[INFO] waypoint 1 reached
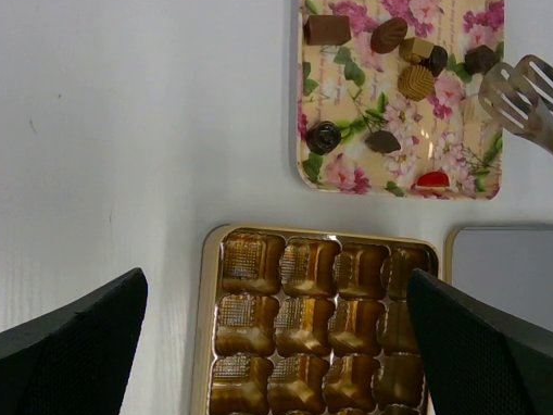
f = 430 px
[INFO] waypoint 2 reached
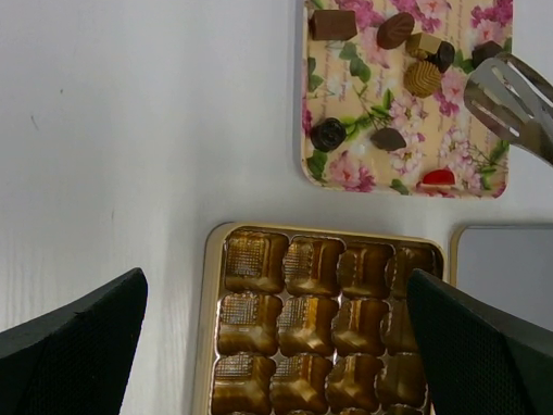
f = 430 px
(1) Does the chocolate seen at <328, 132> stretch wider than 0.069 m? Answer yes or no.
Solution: no
